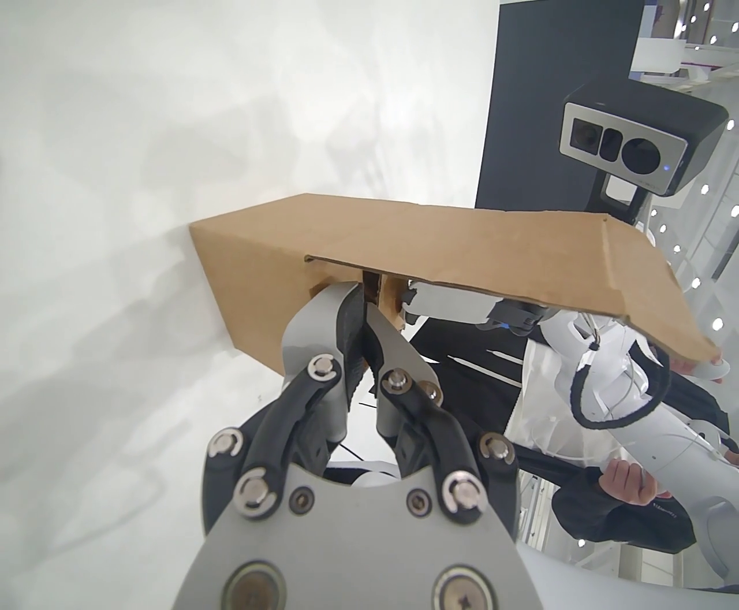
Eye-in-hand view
pixel (252, 80) depth estimate: 0.136 meters
nearest to cam (pixel (369, 118)|pixel (96, 256)): Pixel (96, 256)
pixel (266, 96)–pixel (96, 256) distance: 0.117 meters
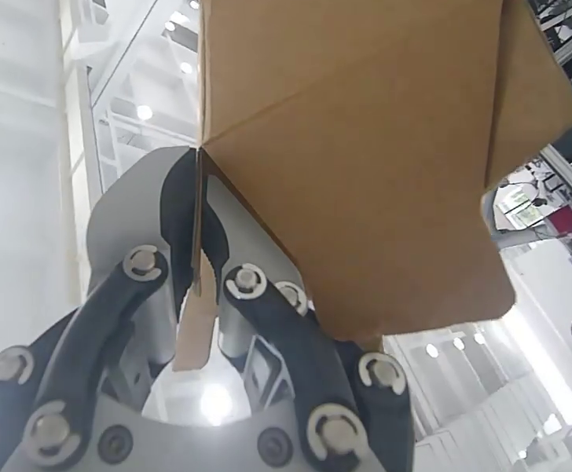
pixel (111, 83) depth estimate: 7.979 meters
nearest to cam (pixel (460, 365)|pixel (45, 126)): Pixel (45, 126)
pixel (460, 365)–pixel (75, 101) distance: 10.783 meters
